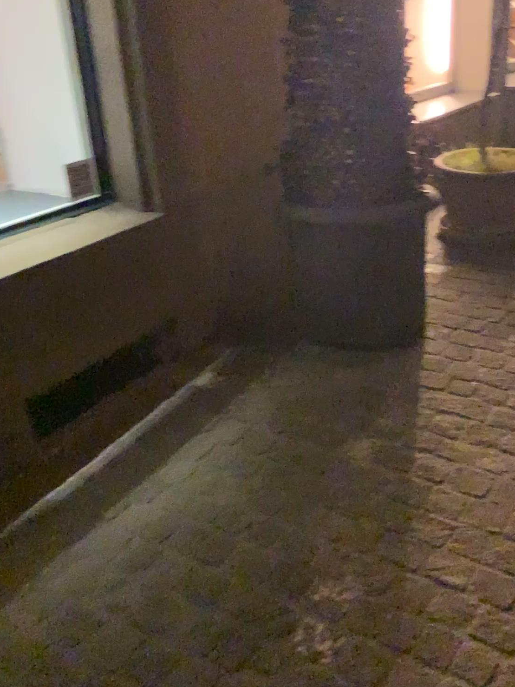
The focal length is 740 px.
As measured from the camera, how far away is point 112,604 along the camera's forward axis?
1703 mm

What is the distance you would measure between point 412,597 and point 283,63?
1.97m

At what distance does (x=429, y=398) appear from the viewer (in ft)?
7.66

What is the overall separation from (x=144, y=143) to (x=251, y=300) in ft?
2.72

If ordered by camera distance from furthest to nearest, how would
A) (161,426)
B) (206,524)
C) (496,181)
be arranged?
1. (496,181)
2. (161,426)
3. (206,524)

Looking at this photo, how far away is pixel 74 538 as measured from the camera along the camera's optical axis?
6.26ft

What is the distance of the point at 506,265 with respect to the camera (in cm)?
320

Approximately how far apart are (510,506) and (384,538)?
0.35 metres

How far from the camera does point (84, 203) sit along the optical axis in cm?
247

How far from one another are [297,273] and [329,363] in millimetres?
352

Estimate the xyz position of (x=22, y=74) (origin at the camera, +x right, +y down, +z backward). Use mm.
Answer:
(-826, -945, -2585)

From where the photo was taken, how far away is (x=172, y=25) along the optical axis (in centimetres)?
235

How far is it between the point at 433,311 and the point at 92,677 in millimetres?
1846

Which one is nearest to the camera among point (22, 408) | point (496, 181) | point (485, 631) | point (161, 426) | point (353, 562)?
point (485, 631)

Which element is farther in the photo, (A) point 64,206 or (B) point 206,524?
(A) point 64,206

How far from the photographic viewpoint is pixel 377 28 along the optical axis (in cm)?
227

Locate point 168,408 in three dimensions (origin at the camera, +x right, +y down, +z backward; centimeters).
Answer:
(-29, 21, -241)

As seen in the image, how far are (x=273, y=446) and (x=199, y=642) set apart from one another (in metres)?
0.71

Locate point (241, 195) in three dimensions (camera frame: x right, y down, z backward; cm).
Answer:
(-6, -57, -284)

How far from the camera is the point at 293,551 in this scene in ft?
5.93

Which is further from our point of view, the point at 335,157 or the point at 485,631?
the point at 335,157

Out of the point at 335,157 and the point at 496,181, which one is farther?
the point at 496,181

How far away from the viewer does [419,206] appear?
2.57 metres
